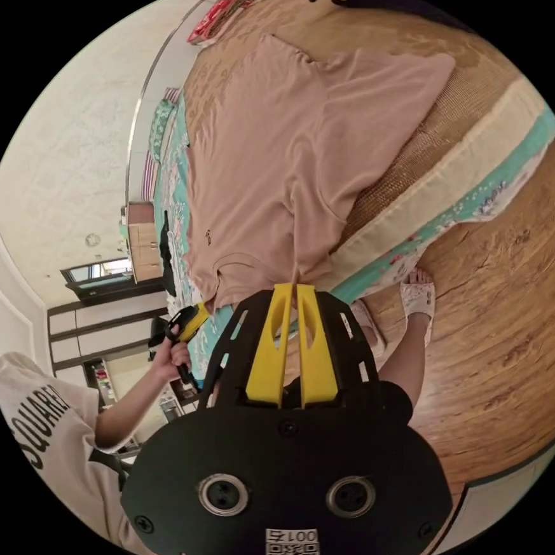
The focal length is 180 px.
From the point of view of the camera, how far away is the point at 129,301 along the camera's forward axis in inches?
120.07

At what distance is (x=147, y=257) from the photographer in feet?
7.45

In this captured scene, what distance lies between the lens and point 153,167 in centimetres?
161.9

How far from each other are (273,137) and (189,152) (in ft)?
1.88

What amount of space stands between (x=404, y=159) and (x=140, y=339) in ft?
13.81

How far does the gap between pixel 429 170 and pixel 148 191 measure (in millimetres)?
2732

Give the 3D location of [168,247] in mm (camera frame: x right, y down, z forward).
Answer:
(-736, -208, 1080)

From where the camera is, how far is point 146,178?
1.71m

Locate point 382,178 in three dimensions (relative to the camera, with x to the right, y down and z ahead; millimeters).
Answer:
(104, -102, 147)

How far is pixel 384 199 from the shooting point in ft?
0.50

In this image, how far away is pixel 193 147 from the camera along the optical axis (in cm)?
61.0

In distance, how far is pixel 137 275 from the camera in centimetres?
241.1

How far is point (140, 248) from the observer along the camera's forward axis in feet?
6.78

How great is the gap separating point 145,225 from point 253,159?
89.26 inches

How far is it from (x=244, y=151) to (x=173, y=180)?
915 millimetres

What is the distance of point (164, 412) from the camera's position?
8.345 ft

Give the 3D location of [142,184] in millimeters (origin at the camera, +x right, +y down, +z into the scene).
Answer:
(-1723, -1209, 1750)
